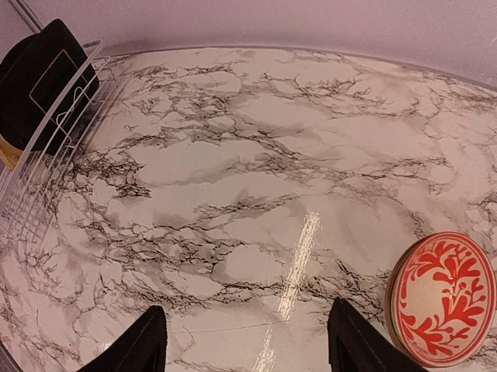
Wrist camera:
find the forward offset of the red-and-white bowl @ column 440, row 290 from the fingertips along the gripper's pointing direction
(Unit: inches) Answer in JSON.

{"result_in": 2.7}

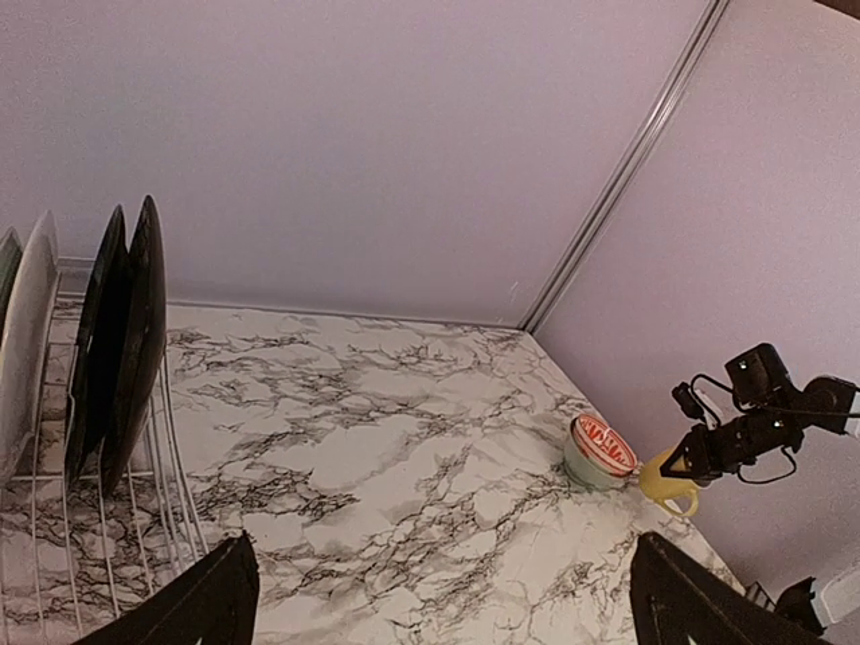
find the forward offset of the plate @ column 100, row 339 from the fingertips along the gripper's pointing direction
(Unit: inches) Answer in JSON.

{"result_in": 4.9}

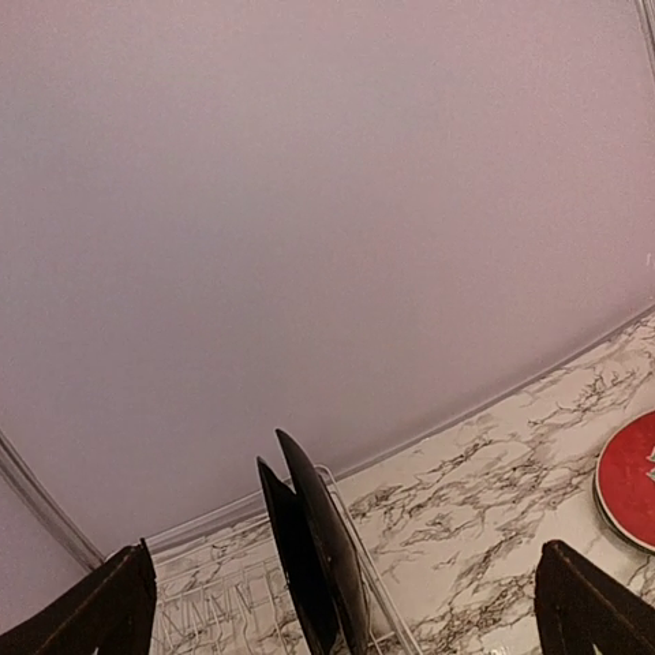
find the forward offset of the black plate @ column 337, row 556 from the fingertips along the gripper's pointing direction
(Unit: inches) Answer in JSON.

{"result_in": 6.0}

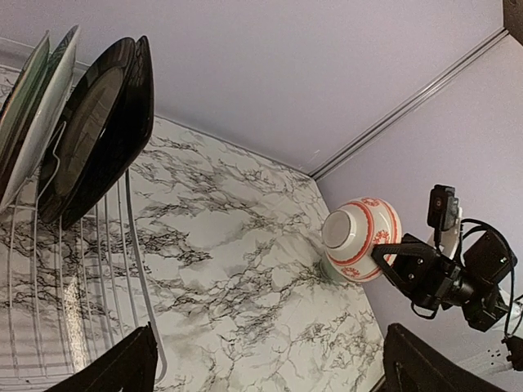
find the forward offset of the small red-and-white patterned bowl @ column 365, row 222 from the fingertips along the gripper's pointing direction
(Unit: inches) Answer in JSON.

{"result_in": 8.2}

